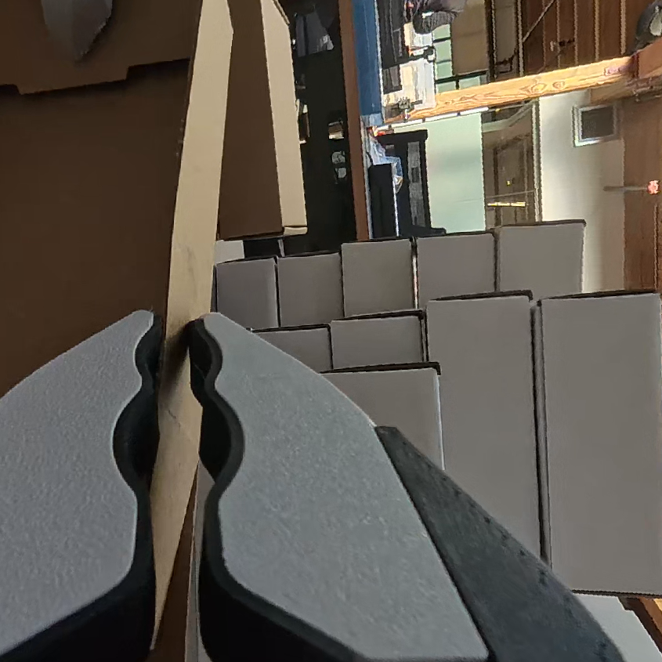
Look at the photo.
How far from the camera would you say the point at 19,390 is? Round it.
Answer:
About 9cm
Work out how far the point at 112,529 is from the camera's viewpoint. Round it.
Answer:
About 7cm
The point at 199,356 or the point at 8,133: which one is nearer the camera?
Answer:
The point at 199,356
